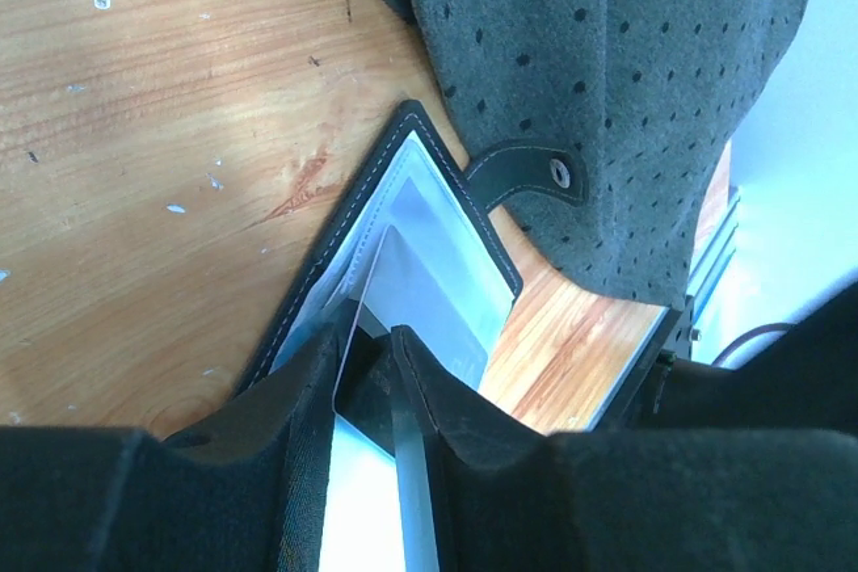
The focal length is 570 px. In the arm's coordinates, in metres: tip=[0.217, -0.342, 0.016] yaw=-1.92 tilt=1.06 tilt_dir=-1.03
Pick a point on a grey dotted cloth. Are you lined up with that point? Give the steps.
Grey dotted cloth: pixel (655, 47)
Where the gripper would land if it went straight down: (346, 330)
Error right in the image ≈ 0.148 m
Error up in the image ≈ 0.096 m
Image right, in the arm's axes = (cos(yaw), sin(yaw)) = (cos(-1.92), sin(-1.92)) = (-0.342, -0.940)
Image up, in the arm's axes = (-sin(yaw), cos(yaw)) = (0.940, -0.342)
Move = error right · image right + error up · image up = 0.148 · (-0.342, -0.940) + 0.096 · (0.940, -0.342) = (0.040, -0.172) m
New position = tip + move = (0.217, -0.342) + (0.040, -0.172) = (0.257, -0.514) m
Length of the move = √(0.040² + (-0.172)²) = 0.177 m
Lined up (within 0.02 m)? 0.177 ≥ 0.02, so no
